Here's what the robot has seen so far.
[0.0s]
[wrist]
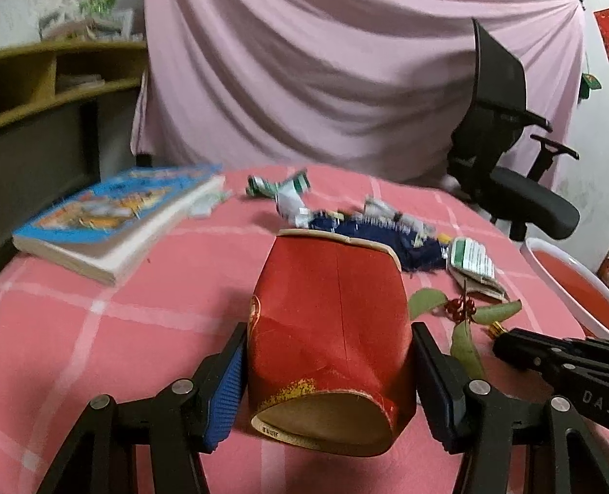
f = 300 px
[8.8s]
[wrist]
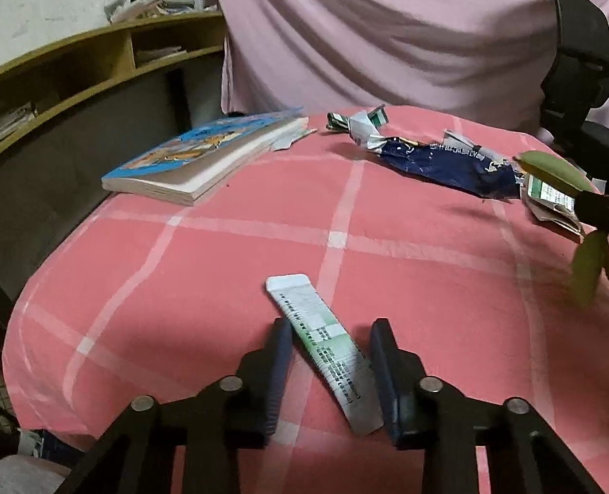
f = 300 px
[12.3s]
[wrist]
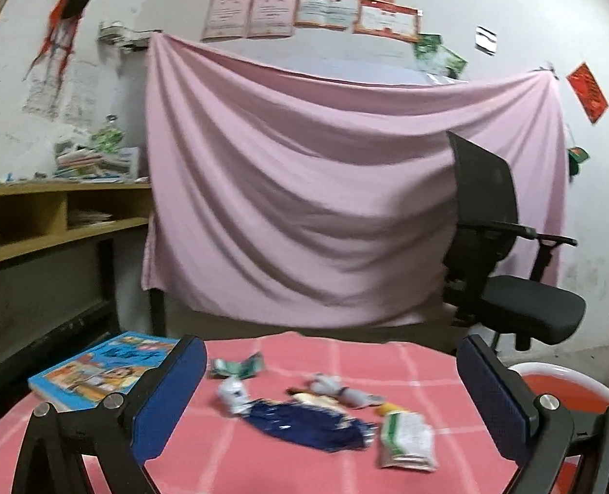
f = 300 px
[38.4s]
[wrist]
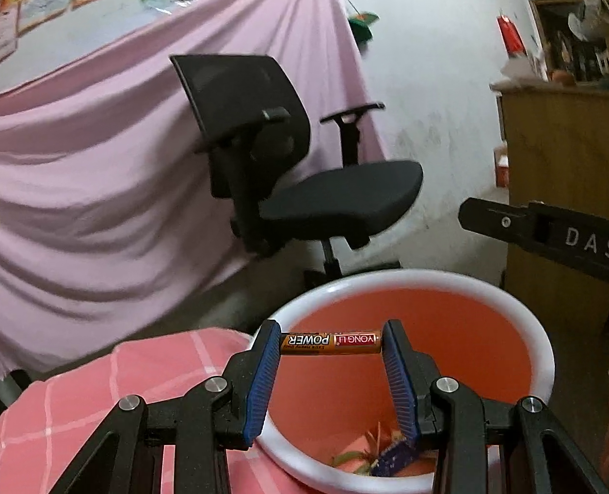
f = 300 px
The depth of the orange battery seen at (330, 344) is 0.108 metres.
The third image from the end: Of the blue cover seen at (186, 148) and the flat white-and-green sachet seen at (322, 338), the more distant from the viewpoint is the blue cover.
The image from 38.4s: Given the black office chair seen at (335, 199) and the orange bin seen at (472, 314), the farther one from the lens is the black office chair.
